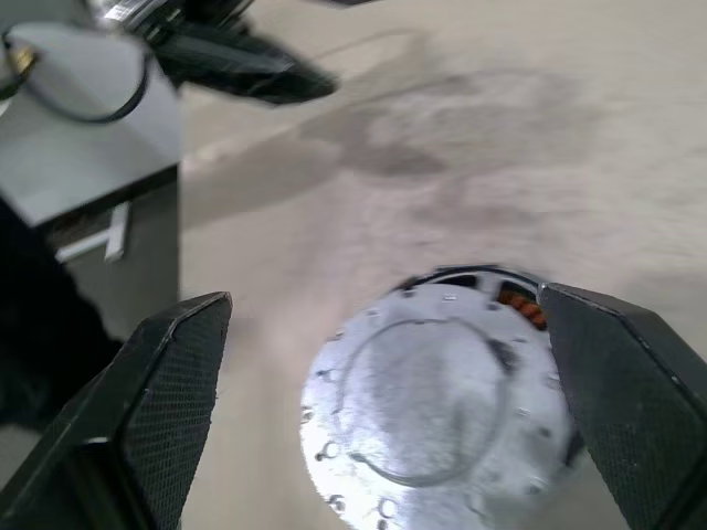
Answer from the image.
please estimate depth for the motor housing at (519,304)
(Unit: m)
0.159 meters.
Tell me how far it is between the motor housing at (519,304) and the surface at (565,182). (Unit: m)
0.105 meters.
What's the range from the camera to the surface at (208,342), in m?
0.088 meters.
